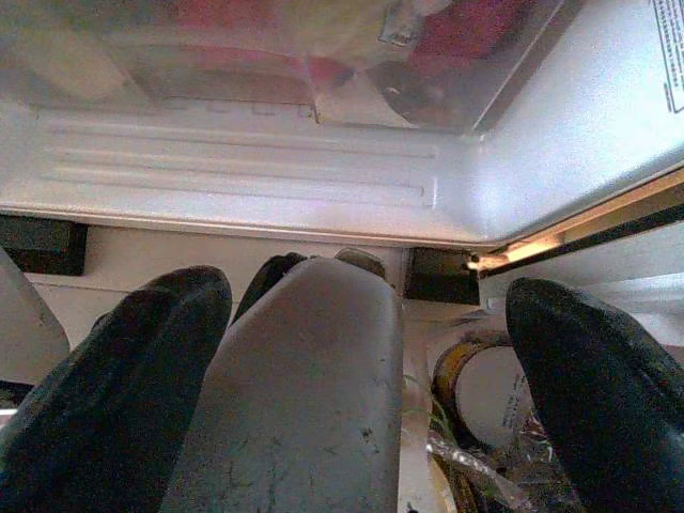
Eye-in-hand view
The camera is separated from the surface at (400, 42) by 38cm.
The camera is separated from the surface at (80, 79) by 44cm.
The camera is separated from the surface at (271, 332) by 13cm.
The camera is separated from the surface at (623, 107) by 23cm.
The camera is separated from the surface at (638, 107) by 22cm.
